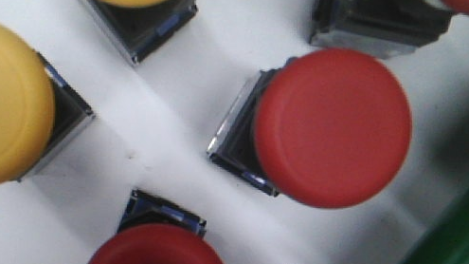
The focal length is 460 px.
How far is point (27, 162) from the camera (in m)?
0.108
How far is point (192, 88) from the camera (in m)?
0.183
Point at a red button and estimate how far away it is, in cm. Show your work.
Position in the image: (333, 124)
Opposite edges: (332, 49), (332, 207)
Size in pixels = 207 - 49 = 158 px
Actual size ≈ 3.8 cm
Distance = focal length * actual size / size in pixels = 460 * 3.8 / 158 = 11.1 cm
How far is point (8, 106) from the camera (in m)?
0.104
